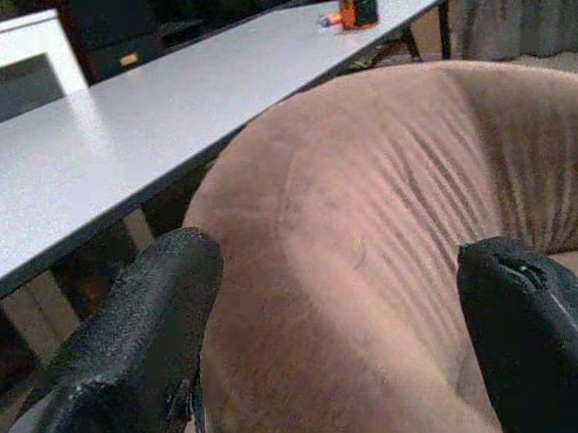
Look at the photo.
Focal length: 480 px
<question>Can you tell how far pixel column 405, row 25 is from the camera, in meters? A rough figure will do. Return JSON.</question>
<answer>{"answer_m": 1.03}</answer>
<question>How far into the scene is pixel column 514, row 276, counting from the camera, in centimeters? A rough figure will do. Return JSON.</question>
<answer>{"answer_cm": 8}</answer>
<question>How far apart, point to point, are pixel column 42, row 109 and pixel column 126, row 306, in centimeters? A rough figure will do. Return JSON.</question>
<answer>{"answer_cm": 116}</answer>
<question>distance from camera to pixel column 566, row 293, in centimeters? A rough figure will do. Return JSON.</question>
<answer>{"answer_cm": 7}</answer>
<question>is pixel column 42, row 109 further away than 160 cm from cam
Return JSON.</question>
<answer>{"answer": false}</answer>
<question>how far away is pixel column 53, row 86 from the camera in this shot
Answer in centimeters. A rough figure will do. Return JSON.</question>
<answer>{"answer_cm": 114}</answer>
